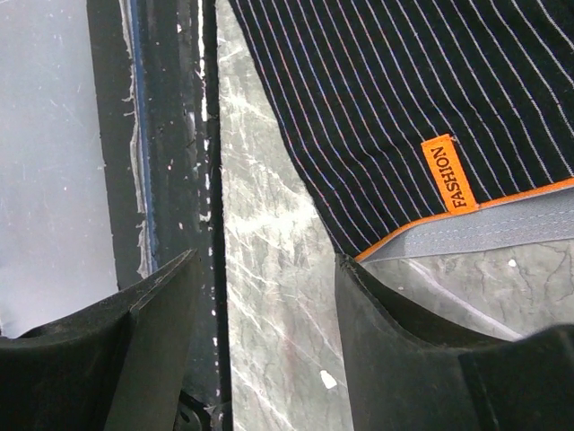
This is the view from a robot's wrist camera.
The distance from the camera to the point at (186, 242) is 25.3 centimeters.
The distance of the point at (416, 170) from the point at (241, 103) is about 10.0 centimeters.
Out of the point at (538, 136) and the point at (237, 203), the one further from the camera is the point at (237, 203).
Comparing how far the point at (569, 199) and the point at (94, 198) are from the camera, the farther is the point at (94, 198).
Depth comparison of the point at (241, 103) and the point at (416, 170): the farther is the point at (241, 103).
Measured in 3D, the distance from the point at (569, 199) to the point at (538, 136) is 2.3 centimeters.
